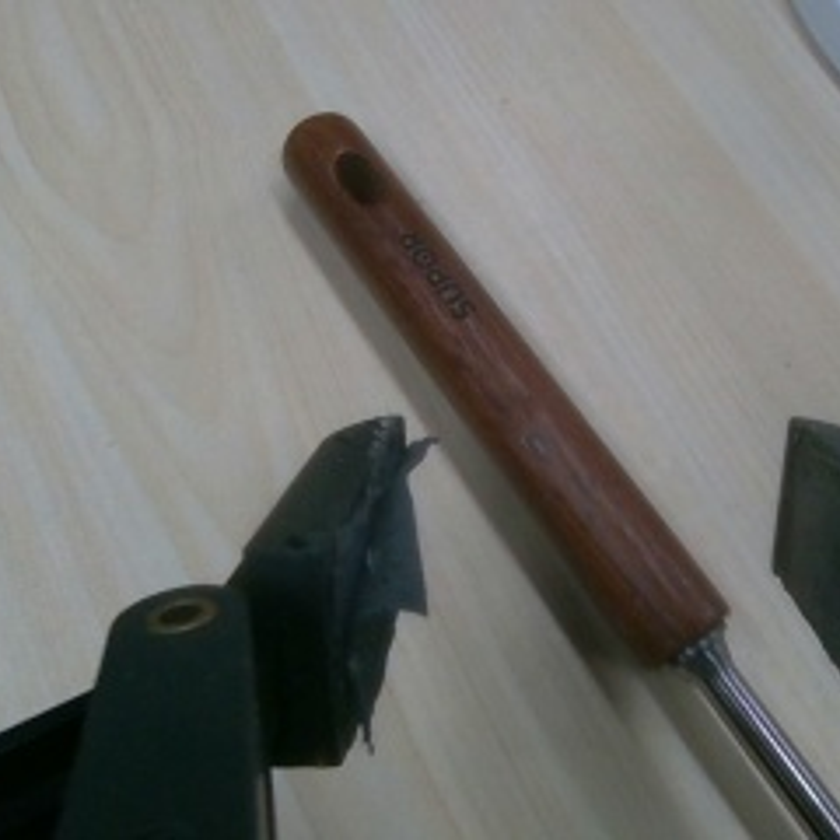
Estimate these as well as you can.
Q1. width of the handle at (502, 397)?
A1. roughly 1.7 cm

